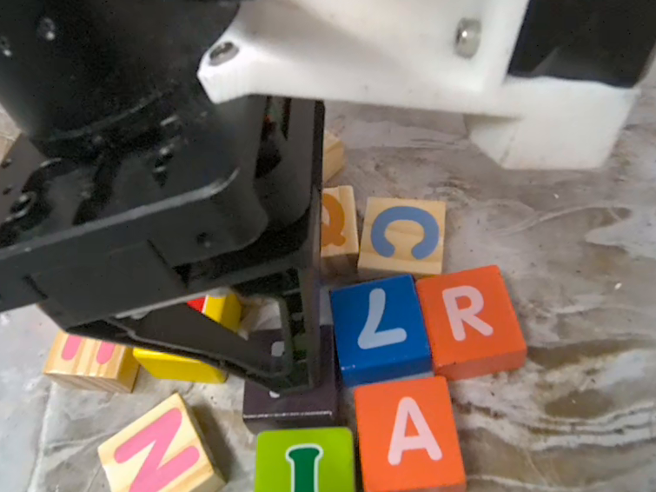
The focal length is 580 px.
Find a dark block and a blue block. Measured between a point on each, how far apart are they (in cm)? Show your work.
Dark block: pixel (272, 411), depth ≈ 18.6 cm
Blue block: pixel (382, 342), depth ≈ 19.1 cm
Gap in the image plane ≈ 4.1 cm
Depth gap = 19.1 − 18.6 = 0.5 cm
Distance = √(gap in the image plane² + depth gap²) = √(4.1² + 0.5²) = 4.1 cm
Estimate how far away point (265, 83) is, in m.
0.111
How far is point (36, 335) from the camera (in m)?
0.232
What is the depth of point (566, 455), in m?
0.177
